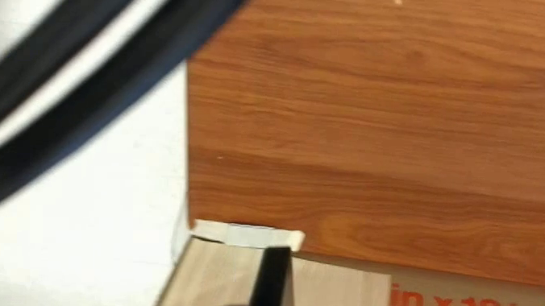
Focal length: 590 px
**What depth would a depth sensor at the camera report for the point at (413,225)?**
23.5 inches.

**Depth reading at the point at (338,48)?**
21.6 inches.

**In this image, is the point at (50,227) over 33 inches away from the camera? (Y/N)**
Y.

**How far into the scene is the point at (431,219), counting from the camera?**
23.2 inches.

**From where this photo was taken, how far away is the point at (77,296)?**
71.8 inches.

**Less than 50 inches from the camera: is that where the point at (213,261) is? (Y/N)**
Y.

